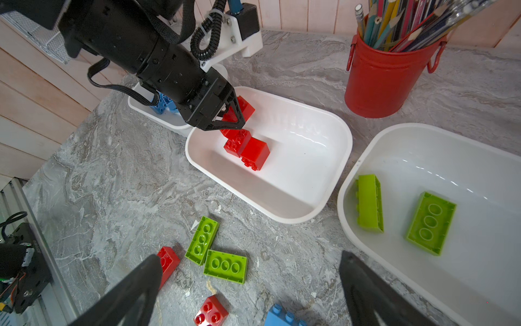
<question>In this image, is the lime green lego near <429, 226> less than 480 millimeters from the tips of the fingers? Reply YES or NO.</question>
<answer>YES.</answer>
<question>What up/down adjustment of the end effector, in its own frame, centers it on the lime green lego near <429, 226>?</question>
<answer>77 millimeters down.</answer>
